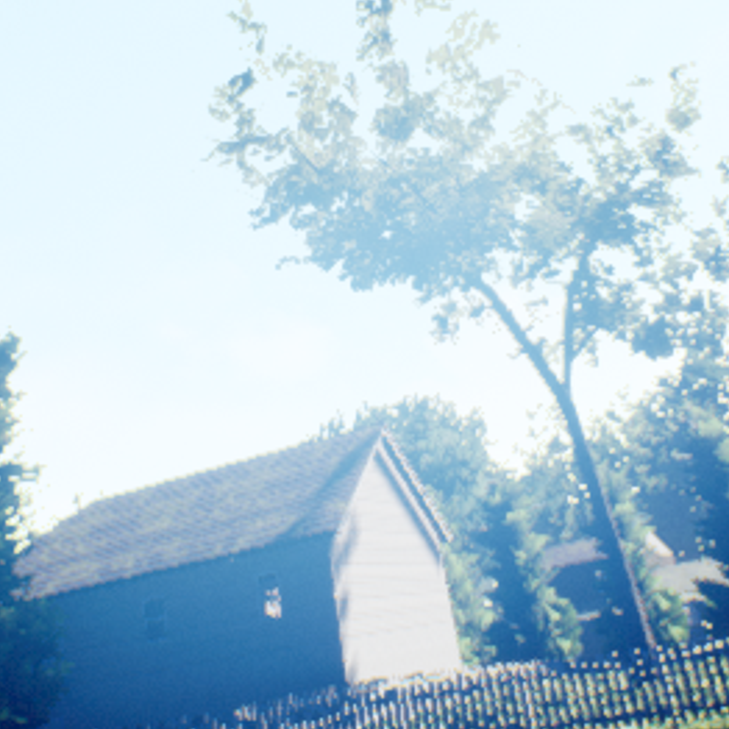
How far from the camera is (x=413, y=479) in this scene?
3890cm

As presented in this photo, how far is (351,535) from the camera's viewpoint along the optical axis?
111 feet

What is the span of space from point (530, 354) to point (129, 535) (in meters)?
19.0

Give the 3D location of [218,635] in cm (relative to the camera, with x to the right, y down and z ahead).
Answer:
(-519, 936, 3333)

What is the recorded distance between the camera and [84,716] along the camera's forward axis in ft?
116

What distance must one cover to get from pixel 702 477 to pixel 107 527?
2827cm

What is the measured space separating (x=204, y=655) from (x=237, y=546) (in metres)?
3.85

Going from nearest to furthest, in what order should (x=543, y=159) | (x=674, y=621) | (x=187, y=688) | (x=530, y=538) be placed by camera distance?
(x=543, y=159) → (x=187, y=688) → (x=674, y=621) → (x=530, y=538)

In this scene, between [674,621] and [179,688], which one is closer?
[179,688]

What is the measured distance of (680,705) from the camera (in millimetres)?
16917

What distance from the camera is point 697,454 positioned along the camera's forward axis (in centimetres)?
4507

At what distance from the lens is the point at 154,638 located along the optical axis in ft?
125

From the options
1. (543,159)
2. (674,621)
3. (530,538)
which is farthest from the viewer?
(530,538)

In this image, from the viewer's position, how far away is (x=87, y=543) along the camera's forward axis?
39.5 metres

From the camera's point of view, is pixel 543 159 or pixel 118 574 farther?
pixel 118 574

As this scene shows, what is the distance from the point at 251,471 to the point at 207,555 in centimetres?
551

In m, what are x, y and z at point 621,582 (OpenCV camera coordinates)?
(7.51, 6.19, 27.28)

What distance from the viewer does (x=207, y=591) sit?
33.9m

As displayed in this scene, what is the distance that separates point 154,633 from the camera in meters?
38.1

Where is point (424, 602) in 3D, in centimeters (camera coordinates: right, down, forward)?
(241, 936, 3793)

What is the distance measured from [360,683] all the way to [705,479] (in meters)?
23.6

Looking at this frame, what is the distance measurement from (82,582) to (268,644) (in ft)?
28.8

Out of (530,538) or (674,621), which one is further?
(530,538)
